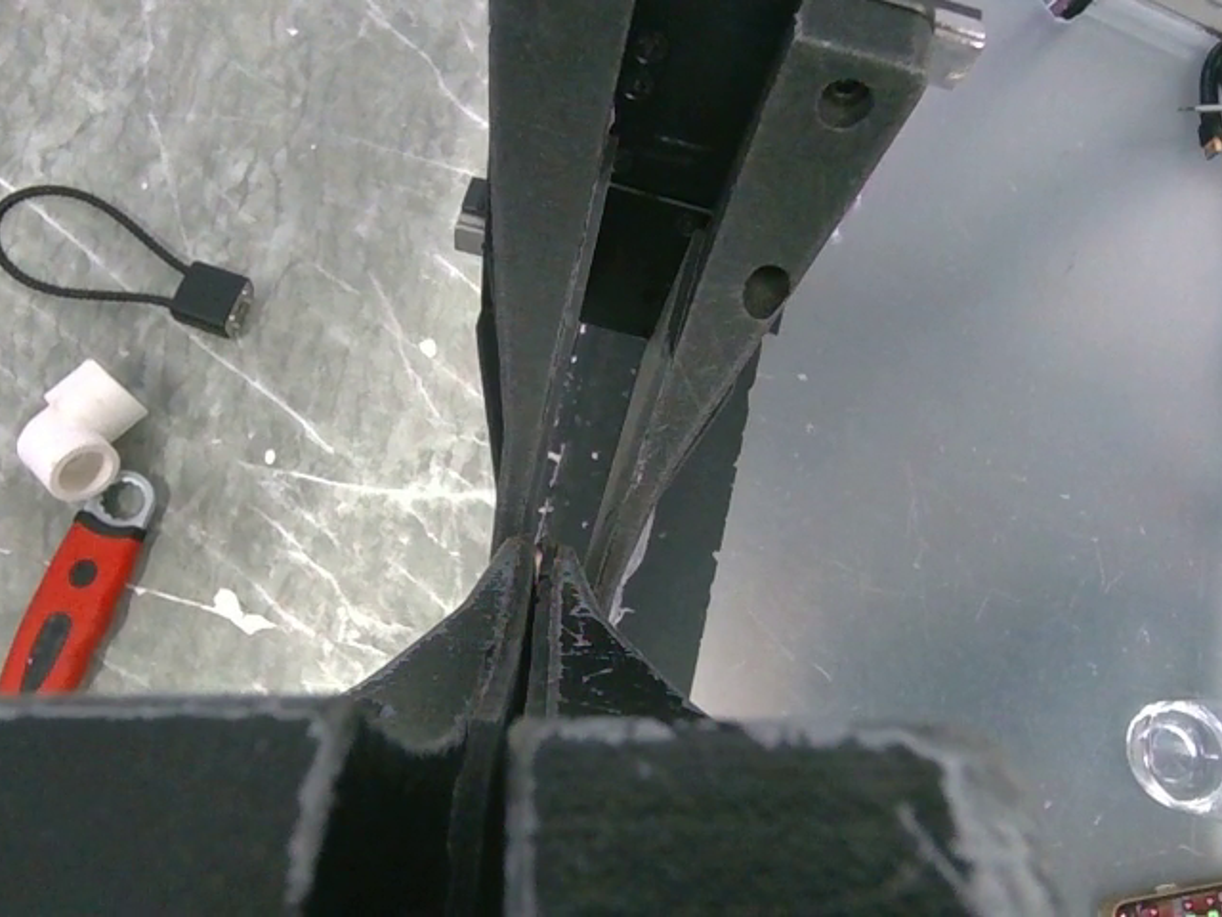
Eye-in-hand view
- I'd like to know the width of the white fitting at (63, 444). A rough figure will do.
- 0.06m
- Can you tell how far the white fitting at (63, 444) is from the camera? A rough figure will do.
- 0.38m
